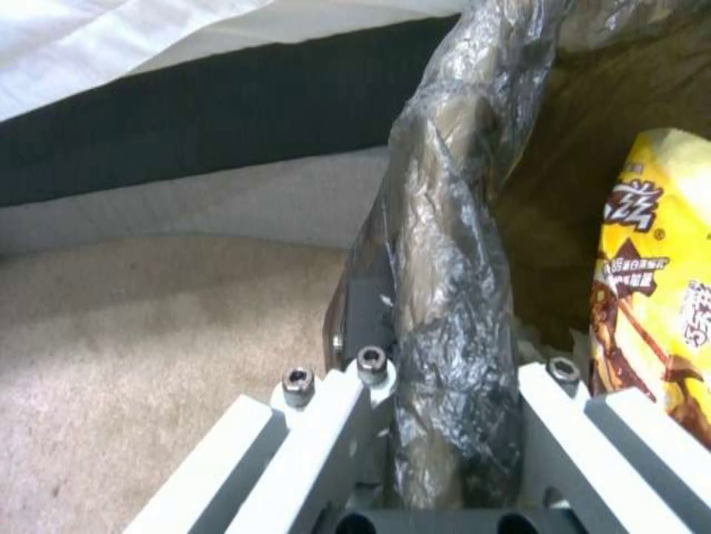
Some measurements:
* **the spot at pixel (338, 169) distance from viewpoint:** 52 centimeters.
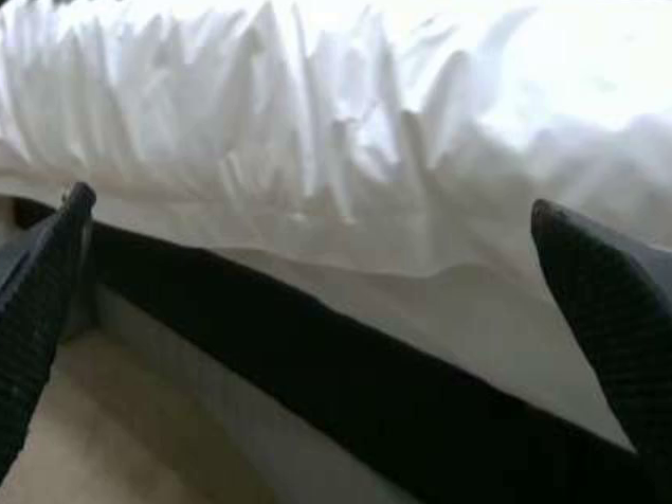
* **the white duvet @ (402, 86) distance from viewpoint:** 42 centimeters.
